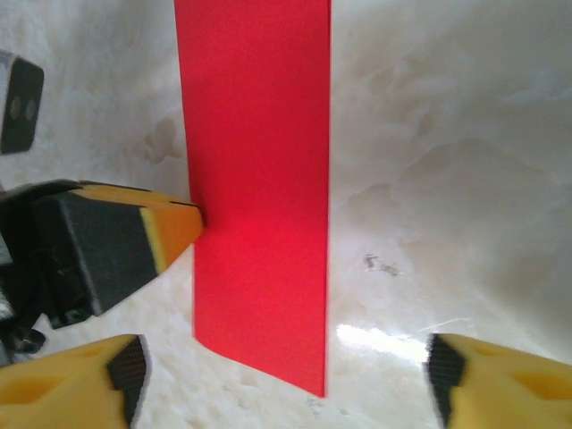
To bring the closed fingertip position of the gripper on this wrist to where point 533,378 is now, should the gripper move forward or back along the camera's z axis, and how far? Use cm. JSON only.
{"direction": "back", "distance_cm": 2.3}

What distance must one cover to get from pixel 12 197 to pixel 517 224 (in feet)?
0.631

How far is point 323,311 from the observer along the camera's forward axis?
155 mm

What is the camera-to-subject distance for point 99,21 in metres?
0.267

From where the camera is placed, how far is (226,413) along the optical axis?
21.3 cm

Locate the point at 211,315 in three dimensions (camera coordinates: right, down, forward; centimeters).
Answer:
(-4.5, 5.8, 21.1)

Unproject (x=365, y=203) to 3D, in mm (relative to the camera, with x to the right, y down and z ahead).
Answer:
(31, -6, 135)

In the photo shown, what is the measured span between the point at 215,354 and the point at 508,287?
0.543ft

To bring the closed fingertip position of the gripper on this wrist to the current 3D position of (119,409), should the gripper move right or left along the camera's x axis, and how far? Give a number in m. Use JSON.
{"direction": "left", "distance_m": 0.040}

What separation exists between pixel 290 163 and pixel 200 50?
3.52 inches

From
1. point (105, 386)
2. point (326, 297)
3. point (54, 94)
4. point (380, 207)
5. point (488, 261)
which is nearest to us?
point (105, 386)

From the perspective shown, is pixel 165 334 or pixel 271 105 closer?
pixel 271 105

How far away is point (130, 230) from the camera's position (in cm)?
16.4

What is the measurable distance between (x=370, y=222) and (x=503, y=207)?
4.5cm

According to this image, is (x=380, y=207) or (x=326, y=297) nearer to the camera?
(x=380, y=207)

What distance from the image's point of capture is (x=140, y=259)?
169 millimetres

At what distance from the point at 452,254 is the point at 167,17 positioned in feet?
0.672

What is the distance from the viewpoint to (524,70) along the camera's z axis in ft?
0.322

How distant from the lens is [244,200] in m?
0.181

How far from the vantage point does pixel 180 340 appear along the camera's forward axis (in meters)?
0.240

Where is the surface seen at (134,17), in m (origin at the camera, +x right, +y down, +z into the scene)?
(-0.102, -0.135, 0.233)

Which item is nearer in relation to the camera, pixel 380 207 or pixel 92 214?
pixel 380 207

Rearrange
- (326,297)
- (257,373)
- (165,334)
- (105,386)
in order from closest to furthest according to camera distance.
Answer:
(105,386)
(326,297)
(257,373)
(165,334)

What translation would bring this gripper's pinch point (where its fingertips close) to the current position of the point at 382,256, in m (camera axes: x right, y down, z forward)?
(0.036, -0.021, 0.040)

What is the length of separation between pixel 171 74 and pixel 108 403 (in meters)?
0.189

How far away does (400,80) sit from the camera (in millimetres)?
122

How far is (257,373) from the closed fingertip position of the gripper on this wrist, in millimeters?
108
